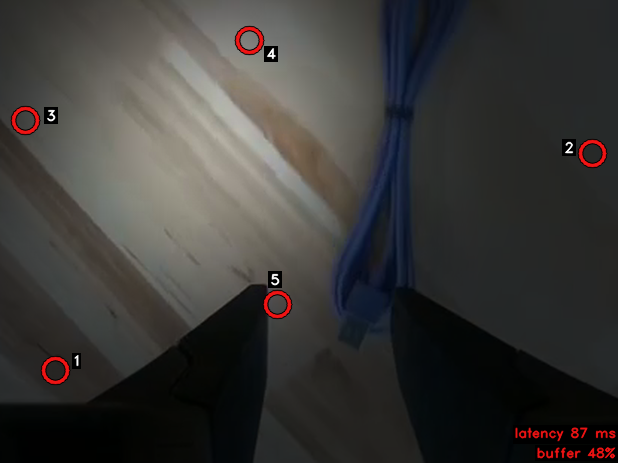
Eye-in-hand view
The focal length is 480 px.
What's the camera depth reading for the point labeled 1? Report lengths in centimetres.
23.9 cm.

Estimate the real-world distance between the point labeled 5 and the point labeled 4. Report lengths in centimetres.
11.9 cm.

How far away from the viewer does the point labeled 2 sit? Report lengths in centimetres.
20.6 cm.

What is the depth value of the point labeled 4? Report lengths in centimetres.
21.1 cm.

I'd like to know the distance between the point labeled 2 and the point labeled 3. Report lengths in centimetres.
25.5 cm.

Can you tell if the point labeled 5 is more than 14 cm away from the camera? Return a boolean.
True

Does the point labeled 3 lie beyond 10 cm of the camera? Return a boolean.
True

